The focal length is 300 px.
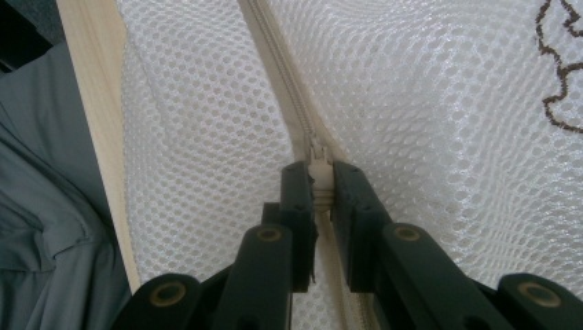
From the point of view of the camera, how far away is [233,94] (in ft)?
0.336

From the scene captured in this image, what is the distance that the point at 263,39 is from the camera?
0.107 meters

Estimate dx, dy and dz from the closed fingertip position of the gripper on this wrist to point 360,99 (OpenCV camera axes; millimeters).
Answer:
(19, -33, 8)

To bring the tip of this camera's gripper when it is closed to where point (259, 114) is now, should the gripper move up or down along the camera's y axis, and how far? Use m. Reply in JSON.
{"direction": "up", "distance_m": 0.023}

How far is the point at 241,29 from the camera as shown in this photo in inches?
4.28

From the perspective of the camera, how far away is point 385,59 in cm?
11.7

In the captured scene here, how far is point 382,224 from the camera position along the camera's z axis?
0.235ft

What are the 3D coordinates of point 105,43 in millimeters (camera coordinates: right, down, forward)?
(-100, -65, 159)

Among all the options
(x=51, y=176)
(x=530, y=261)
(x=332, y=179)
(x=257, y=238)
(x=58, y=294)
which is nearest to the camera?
(x=257, y=238)

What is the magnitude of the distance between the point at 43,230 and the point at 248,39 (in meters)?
0.200

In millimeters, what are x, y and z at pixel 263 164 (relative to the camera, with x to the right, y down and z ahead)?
(-9, 0, 100)

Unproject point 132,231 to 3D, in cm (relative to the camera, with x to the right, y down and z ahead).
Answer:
(-7.1, 3.0, 13.3)

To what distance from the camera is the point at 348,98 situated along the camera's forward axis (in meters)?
0.108

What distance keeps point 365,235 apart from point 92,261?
202 mm

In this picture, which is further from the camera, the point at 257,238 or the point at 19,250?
the point at 19,250

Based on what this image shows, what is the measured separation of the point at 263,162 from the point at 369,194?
3.8 centimetres

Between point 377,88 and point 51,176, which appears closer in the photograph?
point 377,88

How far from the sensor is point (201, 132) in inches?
4.15

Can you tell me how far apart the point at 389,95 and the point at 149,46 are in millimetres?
93

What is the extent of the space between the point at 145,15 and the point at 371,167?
0.328 ft

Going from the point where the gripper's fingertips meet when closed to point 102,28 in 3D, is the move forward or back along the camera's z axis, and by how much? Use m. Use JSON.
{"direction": "forward", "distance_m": 0.048}

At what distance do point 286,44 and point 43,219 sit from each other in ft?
0.670

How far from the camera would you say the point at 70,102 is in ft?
0.732

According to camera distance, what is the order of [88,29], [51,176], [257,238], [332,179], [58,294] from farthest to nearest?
[51,176]
[58,294]
[88,29]
[332,179]
[257,238]

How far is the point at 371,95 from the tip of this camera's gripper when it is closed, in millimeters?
42

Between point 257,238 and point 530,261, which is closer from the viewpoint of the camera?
point 257,238

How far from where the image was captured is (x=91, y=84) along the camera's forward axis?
156 millimetres
